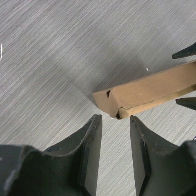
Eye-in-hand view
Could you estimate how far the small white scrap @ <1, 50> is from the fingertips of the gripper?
21.1 centimeters.
